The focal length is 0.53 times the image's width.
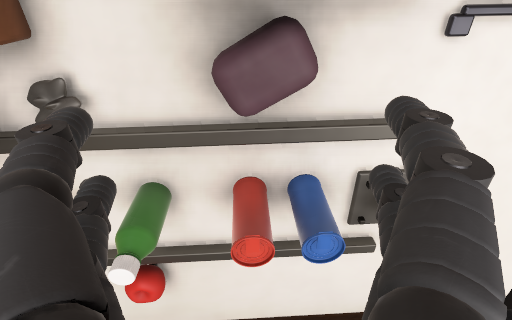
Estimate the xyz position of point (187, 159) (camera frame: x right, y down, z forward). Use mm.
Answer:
(-81, -1, 328)

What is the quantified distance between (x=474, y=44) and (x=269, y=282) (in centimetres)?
41.6

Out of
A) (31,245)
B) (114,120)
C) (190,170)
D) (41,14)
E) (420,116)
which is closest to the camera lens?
(31,245)

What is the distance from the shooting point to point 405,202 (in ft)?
0.226

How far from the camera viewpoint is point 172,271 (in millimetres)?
434

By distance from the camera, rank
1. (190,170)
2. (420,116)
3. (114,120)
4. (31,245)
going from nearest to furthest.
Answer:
1. (31,245)
2. (420,116)
3. (114,120)
4. (190,170)

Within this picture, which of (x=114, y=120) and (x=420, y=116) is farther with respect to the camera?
(x=114, y=120)

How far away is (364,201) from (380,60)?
17.9 centimetres

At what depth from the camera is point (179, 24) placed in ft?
0.828

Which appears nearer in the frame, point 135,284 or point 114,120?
point 114,120

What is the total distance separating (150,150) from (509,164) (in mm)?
448

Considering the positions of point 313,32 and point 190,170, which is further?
point 190,170

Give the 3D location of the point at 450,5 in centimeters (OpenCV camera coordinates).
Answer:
(17.9, -14.2, 25.5)

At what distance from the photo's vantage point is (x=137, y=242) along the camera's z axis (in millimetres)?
270

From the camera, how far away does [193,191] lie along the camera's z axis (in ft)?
1.159

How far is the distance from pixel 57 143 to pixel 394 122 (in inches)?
4.98

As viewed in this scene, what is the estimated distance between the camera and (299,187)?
33.0cm

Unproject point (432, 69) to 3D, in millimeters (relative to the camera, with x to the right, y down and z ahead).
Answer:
(182, -93, 286)

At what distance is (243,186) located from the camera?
33.1 cm

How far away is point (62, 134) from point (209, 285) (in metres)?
0.419

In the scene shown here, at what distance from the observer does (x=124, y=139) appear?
0.290 meters

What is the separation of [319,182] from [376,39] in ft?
0.560

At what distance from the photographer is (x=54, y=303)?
0.156 feet
